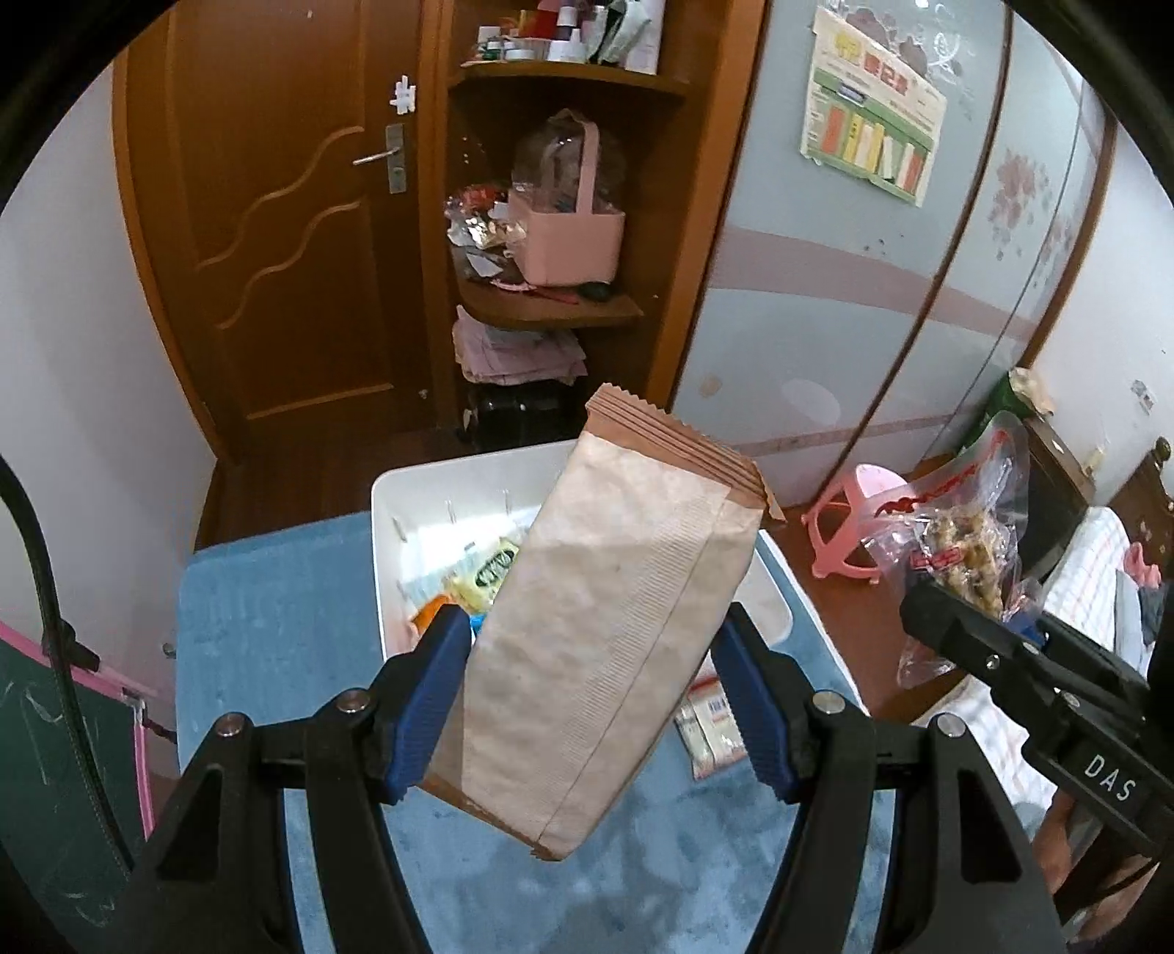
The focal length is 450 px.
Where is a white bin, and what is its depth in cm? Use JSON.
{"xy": [430, 511], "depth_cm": 43.5}
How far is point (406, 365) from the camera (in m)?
1.288
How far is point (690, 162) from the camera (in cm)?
49.1
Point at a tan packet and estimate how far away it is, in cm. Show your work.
Position in the image: (609, 607)
Edges: (504, 581), (689, 682)
Apparent size = sqrt((689 - 504)^2 + (682 - 581)^2) = 211 px
Physical size ≈ 5.2 cm
Distance = focal length * physical size / apparent size = 450 * 5.2 / 211 = 11.1 cm
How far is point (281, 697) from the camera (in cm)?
31.4
